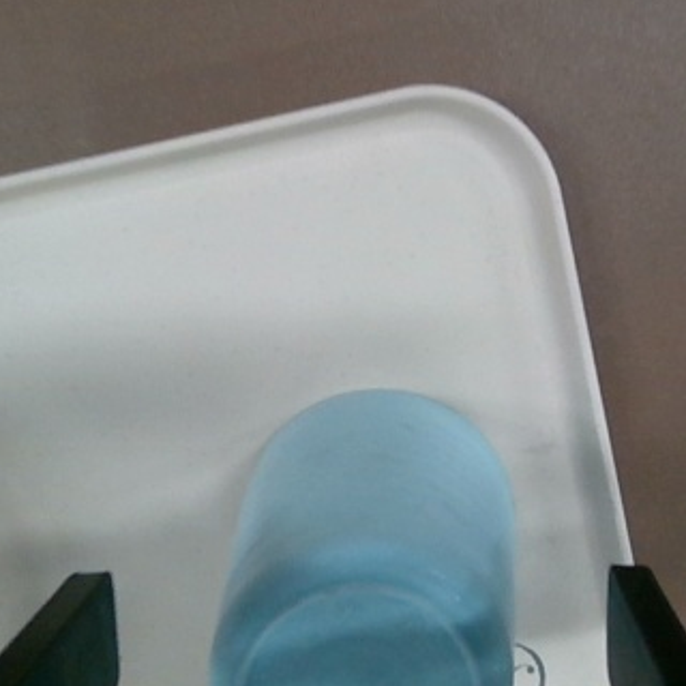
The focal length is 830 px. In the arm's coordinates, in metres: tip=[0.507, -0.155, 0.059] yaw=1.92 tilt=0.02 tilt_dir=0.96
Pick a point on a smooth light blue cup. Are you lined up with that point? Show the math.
Smooth light blue cup: at (361, 648)
Spot straight below the gripper: (366, 584)
Gap right in the image ≈ 0.001 m
Gap up in the image ≈ 0.003 m
Image right, in the arm's axes = (cos(yaw), sin(yaw)) = (cos(1.92), sin(1.92)) = (-0.342, 0.940)
Image up, in the arm's axes = (-sin(yaw), cos(yaw)) = (-0.940, -0.342)
Move = gap right · image right + gap up · image up = 0.001 · (-0.342, 0.940) + 0.003 · (-0.940, -0.342) = (-0.003, 0.000) m
Goal = tip + move = (0.507, -0.155) + (-0.003, 0.000) = (0.504, -0.155) m
Distance to move = √((-0.003)² + 0.000²) = 0.003 m
Lined up (within 0.02 m)? 0.003 < 0.02, so yes
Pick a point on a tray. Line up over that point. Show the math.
Tray: at (41, 367)
Spot straight below the gripper: (366, 584)
Gap right in the image ≈ -0.091 m
Gap up in the image ≈ 0.031 m
Image right, in the arm's axes = (cos(yaw), sin(yaw)) = (cos(1.92), sin(1.92)) = (-0.342, 0.940)
Image up, in the arm's axes = (-sin(yaw), cos(yaw)) = (-0.940, -0.342)
Move = gap right · image right + gap up · image up = -0.091 · (-0.342, 0.940) + 0.031 · (-0.940, -0.342) = (0.002, -0.096) m
Goal = tip + move = (0.507, -0.155) + (0.002, -0.096) = (0.509, -0.251) m
Distance to move = √(0.002² + (-0.096)²) = 0.096 m
Already lined up (within 0.02 m)? 0.096 ≥ 0.02, so no
